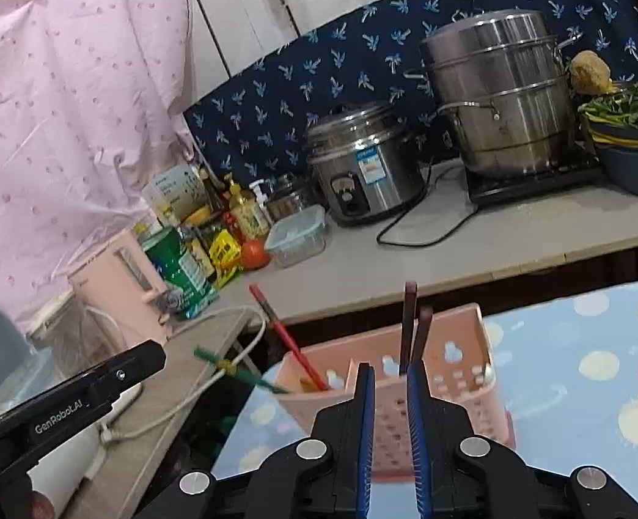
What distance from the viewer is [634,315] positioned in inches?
13.06

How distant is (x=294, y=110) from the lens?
3.594 ft

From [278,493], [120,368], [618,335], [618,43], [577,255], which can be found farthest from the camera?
[618,43]

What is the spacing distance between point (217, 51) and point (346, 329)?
1.072 meters

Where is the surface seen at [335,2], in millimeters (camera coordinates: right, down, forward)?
(11, -796, 979)

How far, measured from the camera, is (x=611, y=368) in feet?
0.970

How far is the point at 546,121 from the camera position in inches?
22.47

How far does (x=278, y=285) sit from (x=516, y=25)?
2.282 feet

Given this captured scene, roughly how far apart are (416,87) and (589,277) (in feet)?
2.224

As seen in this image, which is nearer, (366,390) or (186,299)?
(366,390)

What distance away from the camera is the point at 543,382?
33.4 cm

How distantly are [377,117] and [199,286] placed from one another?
1.863ft

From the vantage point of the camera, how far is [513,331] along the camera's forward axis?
426 mm

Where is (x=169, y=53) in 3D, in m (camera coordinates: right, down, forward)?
(-0.530, -0.684, 1.070)

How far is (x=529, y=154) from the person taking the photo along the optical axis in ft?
1.994

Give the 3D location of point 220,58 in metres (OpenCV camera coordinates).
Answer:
(-0.371, -0.700, 1.171)

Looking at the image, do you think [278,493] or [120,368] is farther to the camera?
[120,368]

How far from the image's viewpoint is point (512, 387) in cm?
35.2

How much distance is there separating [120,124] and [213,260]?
0.508m

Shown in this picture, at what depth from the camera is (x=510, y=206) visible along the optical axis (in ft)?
2.149

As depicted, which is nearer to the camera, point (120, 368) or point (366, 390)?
point (366, 390)

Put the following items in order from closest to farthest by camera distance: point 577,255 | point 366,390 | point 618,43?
1. point 366,390
2. point 577,255
3. point 618,43

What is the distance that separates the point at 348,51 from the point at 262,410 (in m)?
0.917
